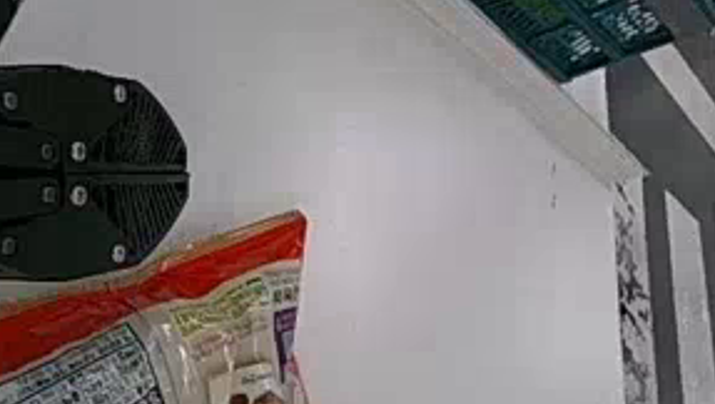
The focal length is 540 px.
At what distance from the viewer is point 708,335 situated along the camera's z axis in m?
3.146

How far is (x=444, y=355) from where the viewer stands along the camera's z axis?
382 mm

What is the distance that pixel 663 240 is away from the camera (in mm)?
2936

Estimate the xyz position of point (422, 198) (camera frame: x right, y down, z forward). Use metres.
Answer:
(0.047, -0.003, 0.397)

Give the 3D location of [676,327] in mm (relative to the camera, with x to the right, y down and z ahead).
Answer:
(1640, 646, 2816)

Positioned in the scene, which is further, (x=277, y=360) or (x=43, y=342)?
(x=277, y=360)

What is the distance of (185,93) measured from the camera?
0.911 ft

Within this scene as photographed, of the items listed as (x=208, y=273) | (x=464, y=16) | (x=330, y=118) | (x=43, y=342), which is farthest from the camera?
(x=464, y=16)

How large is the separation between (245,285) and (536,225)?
34.4 cm

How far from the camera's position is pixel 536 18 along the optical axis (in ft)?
1.682

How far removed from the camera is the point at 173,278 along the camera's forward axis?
0.723ft

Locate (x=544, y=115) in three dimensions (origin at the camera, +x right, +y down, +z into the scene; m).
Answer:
(0.187, -0.086, 0.537)

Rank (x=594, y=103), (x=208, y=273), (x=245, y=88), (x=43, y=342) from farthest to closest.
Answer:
(x=594, y=103)
(x=245, y=88)
(x=208, y=273)
(x=43, y=342)

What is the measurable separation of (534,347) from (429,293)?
0.140 metres

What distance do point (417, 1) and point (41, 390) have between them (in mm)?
357

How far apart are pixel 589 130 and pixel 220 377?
0.466m

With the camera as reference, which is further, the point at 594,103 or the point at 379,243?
the point at 594,103

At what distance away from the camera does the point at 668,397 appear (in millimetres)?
2566

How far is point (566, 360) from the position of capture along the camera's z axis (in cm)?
49.5

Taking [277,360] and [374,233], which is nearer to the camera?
[277,360]

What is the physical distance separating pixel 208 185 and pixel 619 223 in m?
2.630

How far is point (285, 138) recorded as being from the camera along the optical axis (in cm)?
31.9

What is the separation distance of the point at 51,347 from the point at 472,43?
38.2 cm
